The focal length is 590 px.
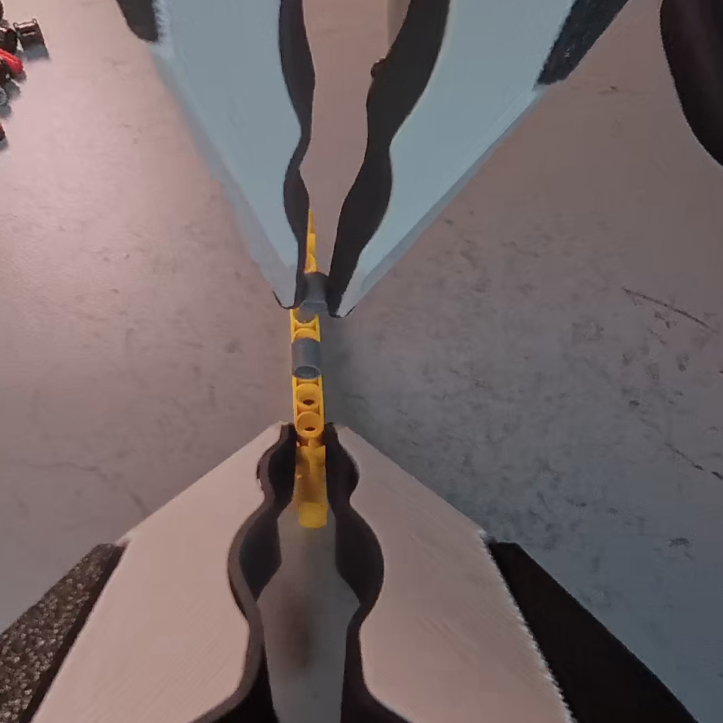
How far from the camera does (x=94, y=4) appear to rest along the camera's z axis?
24.6 centimetres

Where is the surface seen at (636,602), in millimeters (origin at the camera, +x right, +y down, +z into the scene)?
(77, 69, 162)

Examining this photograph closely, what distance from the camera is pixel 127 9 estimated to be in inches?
3.74

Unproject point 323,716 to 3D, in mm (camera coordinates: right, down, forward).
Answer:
(-10, 89, 131)

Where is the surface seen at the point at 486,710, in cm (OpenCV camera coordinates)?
(1.5, 4.2, 6.4)

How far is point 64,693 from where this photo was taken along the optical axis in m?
0.062

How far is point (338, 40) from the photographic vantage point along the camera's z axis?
258mm

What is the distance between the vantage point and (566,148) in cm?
24.8

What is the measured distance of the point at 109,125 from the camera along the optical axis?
0.218 metres

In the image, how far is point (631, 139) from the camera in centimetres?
25.7

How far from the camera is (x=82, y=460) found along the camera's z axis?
0.510 feet

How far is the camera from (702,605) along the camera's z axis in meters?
0.164
